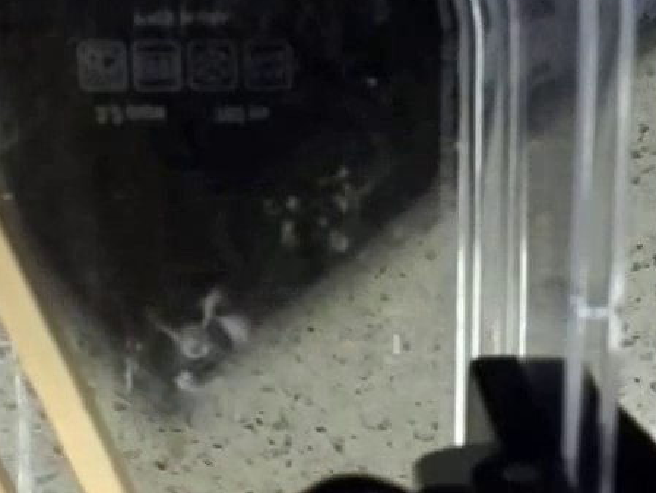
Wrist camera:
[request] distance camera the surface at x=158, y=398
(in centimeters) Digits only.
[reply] 38.0
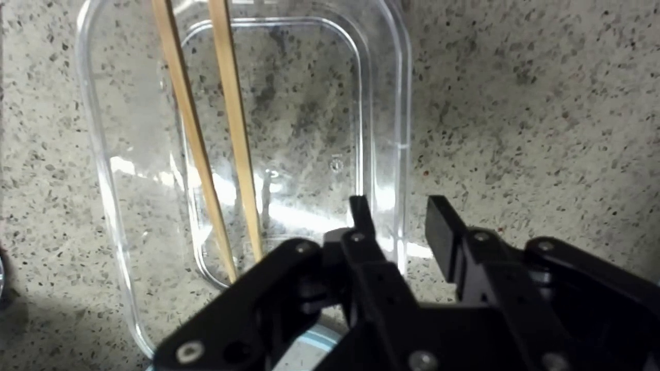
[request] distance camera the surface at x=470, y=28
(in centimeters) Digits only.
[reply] 19.9
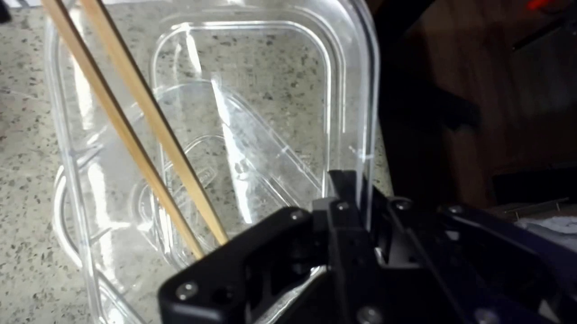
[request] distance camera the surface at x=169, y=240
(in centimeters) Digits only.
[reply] 25.9
